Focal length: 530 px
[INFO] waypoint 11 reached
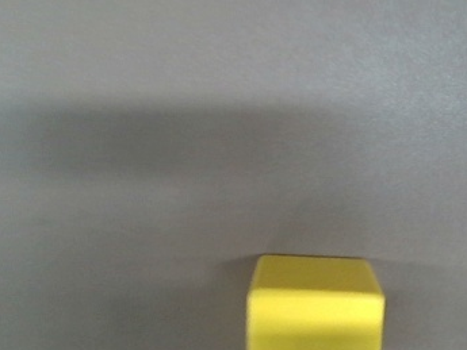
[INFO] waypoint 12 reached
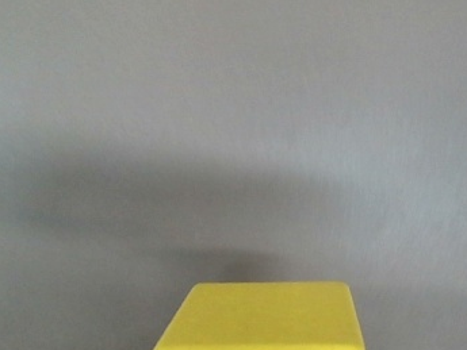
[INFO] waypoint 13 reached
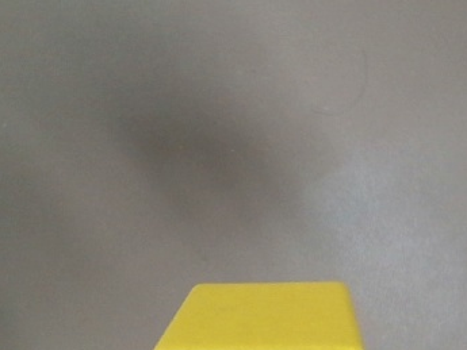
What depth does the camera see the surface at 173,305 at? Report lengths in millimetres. 383 millimetres
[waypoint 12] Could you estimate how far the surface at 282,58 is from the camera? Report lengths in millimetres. 244 millimetres
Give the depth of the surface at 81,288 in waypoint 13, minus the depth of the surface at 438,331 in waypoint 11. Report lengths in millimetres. 164 millimetres
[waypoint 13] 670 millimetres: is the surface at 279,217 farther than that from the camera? No
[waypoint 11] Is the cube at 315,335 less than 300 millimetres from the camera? Yes
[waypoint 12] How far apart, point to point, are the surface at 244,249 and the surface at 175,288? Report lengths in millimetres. 37 millimetres
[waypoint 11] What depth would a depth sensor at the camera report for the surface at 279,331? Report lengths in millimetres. 188 millimetres
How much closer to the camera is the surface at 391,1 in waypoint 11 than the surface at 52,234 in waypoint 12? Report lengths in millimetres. 37 millimetres
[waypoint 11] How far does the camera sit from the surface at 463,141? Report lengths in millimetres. 216 millimetres
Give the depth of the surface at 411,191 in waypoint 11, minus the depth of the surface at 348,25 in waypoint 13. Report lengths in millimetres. -145 millimetres
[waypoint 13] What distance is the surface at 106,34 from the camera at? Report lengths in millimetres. 386 millimetres
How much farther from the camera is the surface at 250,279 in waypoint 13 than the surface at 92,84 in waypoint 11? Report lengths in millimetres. 143 millimetres
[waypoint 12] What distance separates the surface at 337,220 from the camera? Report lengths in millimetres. 238 millimetres
